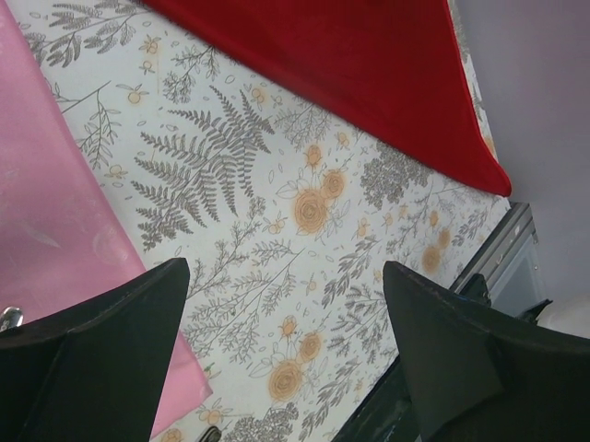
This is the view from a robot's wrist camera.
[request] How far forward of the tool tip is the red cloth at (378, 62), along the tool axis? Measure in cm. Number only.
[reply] 32.6
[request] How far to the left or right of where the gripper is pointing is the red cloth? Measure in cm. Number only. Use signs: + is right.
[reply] +10.3
